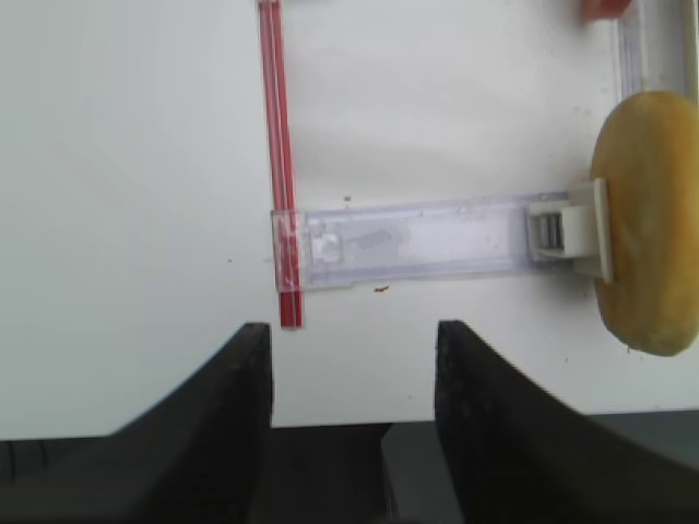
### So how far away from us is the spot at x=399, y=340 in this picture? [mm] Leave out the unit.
259

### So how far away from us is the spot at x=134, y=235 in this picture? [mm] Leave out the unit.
263

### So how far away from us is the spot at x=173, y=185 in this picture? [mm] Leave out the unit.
261

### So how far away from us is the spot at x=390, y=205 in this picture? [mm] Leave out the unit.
257

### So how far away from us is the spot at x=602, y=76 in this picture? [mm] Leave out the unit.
251

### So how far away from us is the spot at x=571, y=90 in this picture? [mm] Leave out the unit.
252

